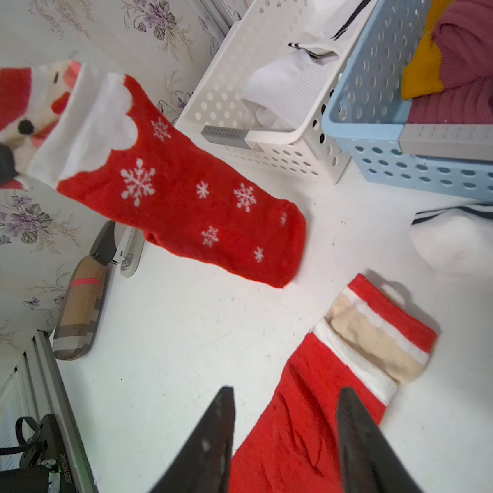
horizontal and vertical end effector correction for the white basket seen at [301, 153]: right: 1.6 centimeters, then up: 4.6 centimeters
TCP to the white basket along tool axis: 19.2 centimeters
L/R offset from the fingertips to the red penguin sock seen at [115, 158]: left: 9.8 centimeters
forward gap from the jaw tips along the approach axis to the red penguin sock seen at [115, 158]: 10.1 centimeters
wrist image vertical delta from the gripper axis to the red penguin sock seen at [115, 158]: up: 5.8 centimeters
